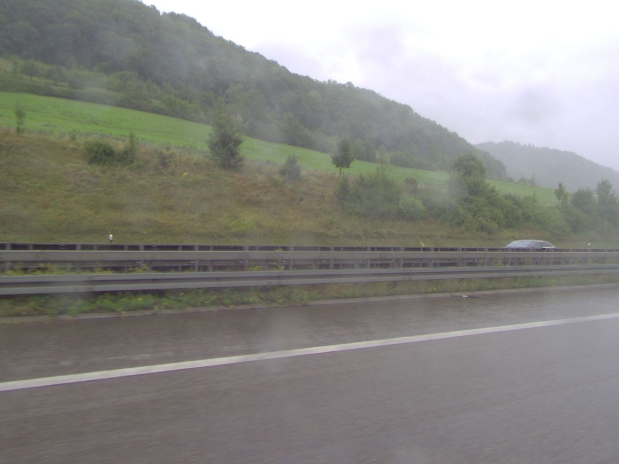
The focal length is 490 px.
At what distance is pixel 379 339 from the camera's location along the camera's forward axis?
7.41 metres

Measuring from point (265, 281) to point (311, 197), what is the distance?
35097 millimetres

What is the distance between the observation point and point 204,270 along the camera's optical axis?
10.0m

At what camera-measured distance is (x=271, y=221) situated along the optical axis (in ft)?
125

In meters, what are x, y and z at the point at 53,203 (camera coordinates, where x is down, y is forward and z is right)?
(-1.73, 30.54, -16.33)

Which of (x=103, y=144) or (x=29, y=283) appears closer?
(x=29, y=283)

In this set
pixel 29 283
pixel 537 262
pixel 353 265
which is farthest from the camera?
pixel 537 262

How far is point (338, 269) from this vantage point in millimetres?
11942

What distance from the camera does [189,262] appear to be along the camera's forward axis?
11640 mm

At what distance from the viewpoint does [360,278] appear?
12.4 meters

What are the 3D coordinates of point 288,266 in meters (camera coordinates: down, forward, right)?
(0.92, 13.52, -0.58)

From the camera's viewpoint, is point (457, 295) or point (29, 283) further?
point (457, 295)

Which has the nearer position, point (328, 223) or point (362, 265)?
point (362, 265)

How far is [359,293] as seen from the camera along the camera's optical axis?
12.4 meters

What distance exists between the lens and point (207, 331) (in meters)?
10.2

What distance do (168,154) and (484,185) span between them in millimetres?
35247

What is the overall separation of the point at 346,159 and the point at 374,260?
40.3 meters

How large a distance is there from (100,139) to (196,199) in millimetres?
9345

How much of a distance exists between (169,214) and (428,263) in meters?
24.5

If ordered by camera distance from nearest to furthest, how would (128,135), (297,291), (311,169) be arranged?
(297,291) < (128,135) < (311,169)

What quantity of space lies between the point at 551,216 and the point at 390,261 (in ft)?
179

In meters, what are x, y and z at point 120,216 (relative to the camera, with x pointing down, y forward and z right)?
(-0.94, 31.73, -12.43)

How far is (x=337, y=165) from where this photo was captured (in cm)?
5322
